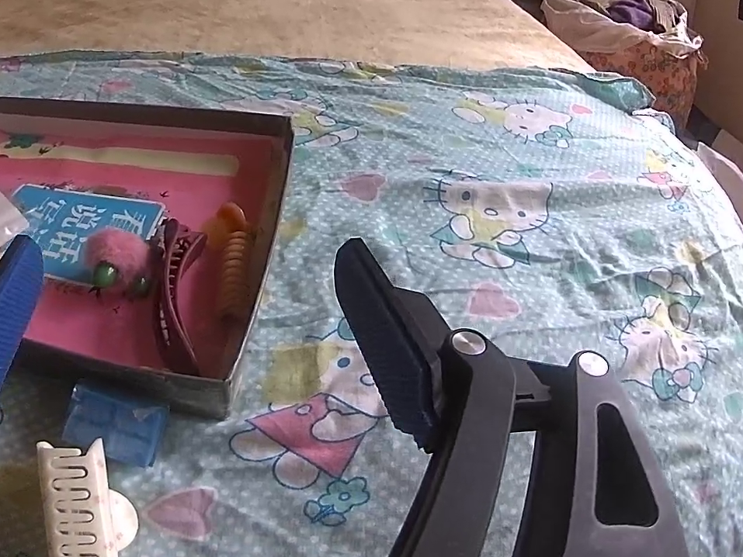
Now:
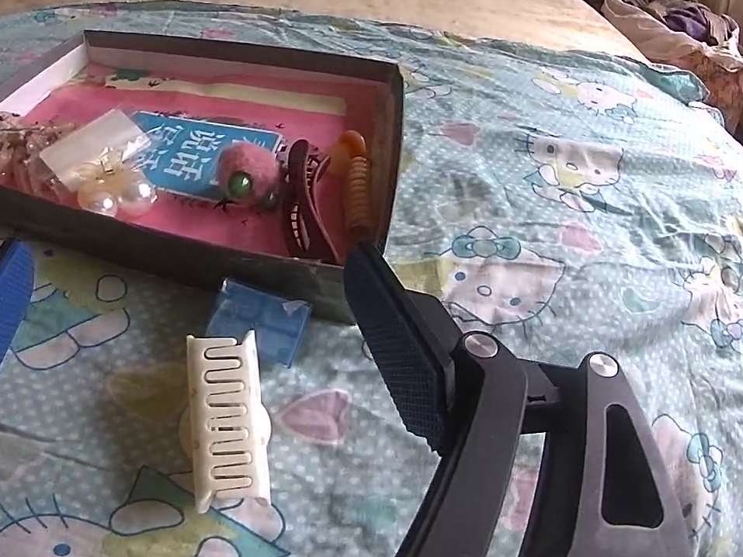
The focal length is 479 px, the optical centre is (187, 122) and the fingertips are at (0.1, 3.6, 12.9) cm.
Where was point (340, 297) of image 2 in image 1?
[202, 399]
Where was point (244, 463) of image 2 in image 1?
out of view
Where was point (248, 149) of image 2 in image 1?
[114, 235]
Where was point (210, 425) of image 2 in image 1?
[59, 529]
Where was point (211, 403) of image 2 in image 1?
[60, 509]
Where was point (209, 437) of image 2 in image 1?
[59, 540]
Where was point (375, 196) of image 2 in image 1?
[254, 276]
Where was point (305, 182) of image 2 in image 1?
[168, 271]
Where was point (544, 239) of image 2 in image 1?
[448, 309]
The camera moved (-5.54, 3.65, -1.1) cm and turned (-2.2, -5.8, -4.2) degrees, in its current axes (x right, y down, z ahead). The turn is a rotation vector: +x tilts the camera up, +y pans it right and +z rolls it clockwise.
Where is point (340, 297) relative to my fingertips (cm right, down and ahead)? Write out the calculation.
Match in image 1: (202, 399)
Lens distortion: too large to triangulate
Depth by eye ≈ 20.1 cm
Right of the camera ≈ 7.0 cm
Down from the camera ≈ 8.0 cm
Offset = (right, down, depth) - fingertips = (7.0, 8.0, 20.1) - (0.1, 3.6, 12.9) = (6.9, 4.4, 7.2) cm
Between the fingers? no
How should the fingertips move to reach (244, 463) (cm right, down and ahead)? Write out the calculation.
Match in image 1: out of view, so can't triangulate
Depth by eye ≈ 13.9 cm
Right of the camera ≈ 2.0 cm
Down from the camera ≈ 12.3 cm
Offset = (right, down, depth) - fingertips = (2.0, 12.3, 13.9) - (0.1, 3.6, 12.9) = (1.9, 8.7, 1.0) cm
Between the fingers? no
